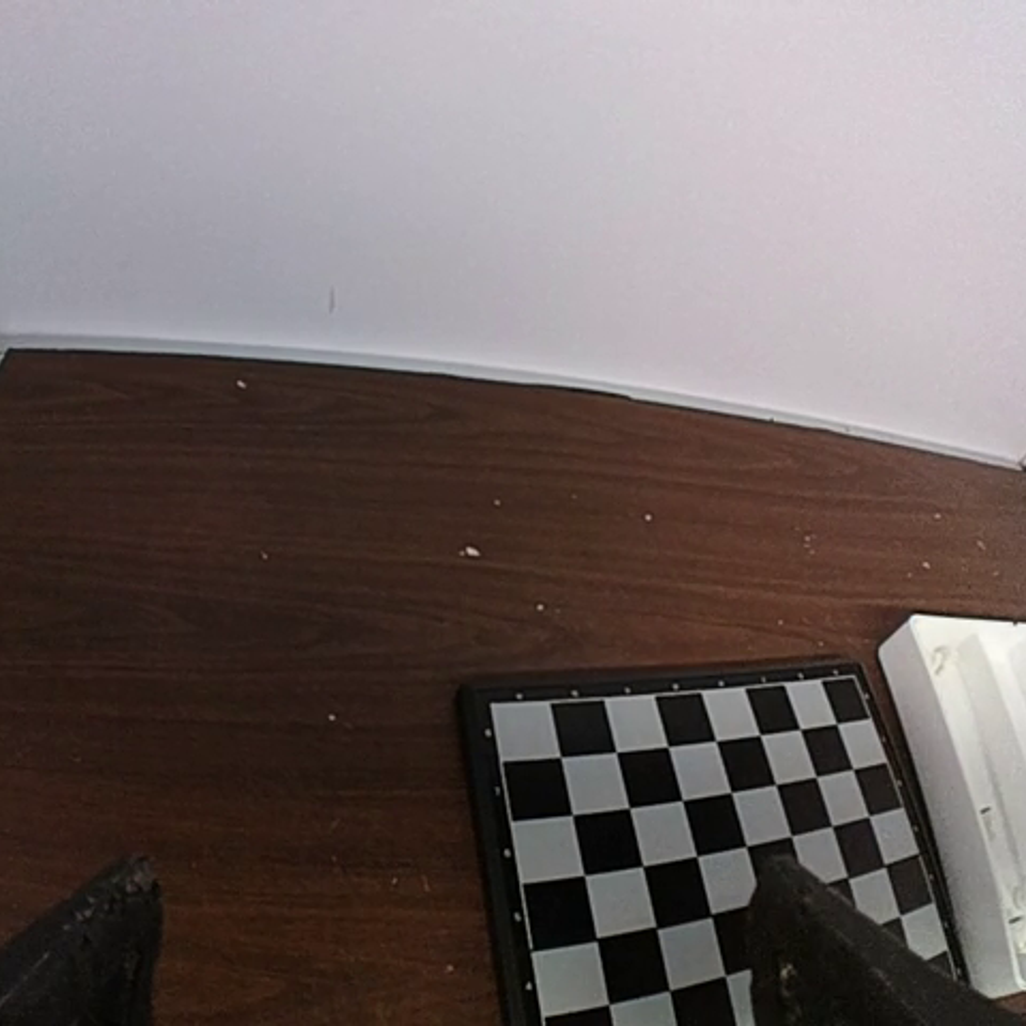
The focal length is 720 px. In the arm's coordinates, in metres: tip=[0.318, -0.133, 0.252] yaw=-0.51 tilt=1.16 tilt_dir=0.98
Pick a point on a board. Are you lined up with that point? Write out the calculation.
Board: at (633, 796)
Where the gripper would land if it went straight down: (351, 1009)
Gap right in the image ≈ 0.135 m
Gap up in the image ≈ 0.109 m
Image right, in the arm's axes = (cos(yaw), sin(yaw)) = (cos(-0.51), sin(-0.51)) = (0.873, -0.488)
Image up, in the arm's axes = (-sin(yaw), cos(yaw)) = (0.488, 0.873)
Move = gap right × image right + gap up × image up = 0.135 × (0.873, -0.488) + 0.109 × (0.488, 0.873) = (0.171, 0.029) m
Target = tip + move = (0.318, -0.133) + (0.171, 0.029) = (0.489, -0.104) m
Distance to move = √(0.171² + 0.029²) = 0.173 m
Lined up (within 0.02 m)? 0.173 ≥ 0.02, so no
